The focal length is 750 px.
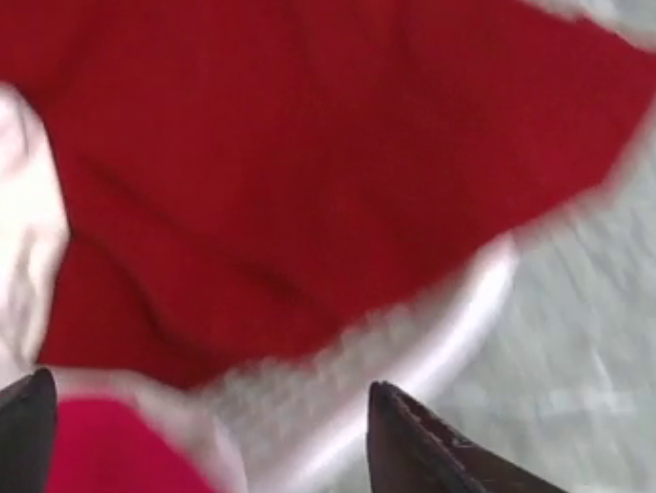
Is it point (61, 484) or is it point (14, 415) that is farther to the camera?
point (61, 484)

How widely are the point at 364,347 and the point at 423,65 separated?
8.5 centimetres

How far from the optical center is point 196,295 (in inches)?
8.61

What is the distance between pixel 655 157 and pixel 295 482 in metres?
0.24

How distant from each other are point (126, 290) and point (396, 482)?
0.13 metres

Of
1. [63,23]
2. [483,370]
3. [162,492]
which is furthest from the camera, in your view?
[483,370]

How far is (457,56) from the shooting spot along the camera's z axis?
213mm

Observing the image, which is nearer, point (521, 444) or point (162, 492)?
point (162, 492)

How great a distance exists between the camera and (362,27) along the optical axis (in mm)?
221

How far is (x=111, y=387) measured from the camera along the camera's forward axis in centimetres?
20.6

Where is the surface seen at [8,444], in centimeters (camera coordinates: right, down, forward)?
(-5.1, 3.1, 11.2)

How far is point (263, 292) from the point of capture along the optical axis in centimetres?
21.8

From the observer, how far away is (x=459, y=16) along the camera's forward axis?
21.4 centimetres

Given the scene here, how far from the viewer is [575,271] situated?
13.29 inches

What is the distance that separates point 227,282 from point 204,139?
0.04 m

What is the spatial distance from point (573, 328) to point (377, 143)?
6.43 inches

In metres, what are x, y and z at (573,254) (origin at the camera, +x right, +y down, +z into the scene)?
(0.105, 0.004, 0.337)

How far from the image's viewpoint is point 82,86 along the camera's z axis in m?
0.21

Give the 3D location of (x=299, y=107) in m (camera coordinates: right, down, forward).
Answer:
(-0.009, -0.041, 0.224)

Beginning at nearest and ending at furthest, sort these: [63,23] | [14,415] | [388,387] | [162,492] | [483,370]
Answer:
[14,415], [388,387], [162,492], [63,23], [483,370]

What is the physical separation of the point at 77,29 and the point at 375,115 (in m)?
0.09

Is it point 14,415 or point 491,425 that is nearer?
point 14,415

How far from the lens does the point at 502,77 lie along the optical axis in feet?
0.68
